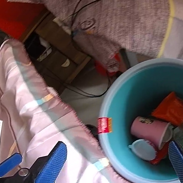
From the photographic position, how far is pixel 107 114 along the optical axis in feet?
0.92

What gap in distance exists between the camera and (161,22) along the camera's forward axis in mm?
258

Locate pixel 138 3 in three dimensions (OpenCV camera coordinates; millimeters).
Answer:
(94, -200, 267)

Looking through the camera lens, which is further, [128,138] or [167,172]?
[128,138]

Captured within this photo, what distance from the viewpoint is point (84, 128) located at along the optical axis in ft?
0.88

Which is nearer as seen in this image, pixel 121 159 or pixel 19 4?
pixel 121 159

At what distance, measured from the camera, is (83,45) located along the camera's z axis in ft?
1.33

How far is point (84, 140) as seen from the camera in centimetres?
25.2

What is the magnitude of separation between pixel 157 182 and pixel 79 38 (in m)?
0.40

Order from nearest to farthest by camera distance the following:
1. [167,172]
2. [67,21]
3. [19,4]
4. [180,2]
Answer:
[167,172] → [180,2] → [67,21] → [19,4]

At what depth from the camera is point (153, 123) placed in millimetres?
308

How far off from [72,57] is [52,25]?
0.21 metres

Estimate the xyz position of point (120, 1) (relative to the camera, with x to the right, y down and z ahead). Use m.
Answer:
(0.058, -0.215, 0.289)

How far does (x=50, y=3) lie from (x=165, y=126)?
490 millimetres

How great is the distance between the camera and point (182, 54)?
32.9 cm

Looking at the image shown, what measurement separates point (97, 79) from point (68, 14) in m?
0.49

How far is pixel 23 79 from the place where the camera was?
34.2 centimetres

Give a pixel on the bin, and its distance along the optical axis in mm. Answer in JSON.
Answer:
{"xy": [163, 122], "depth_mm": 303}
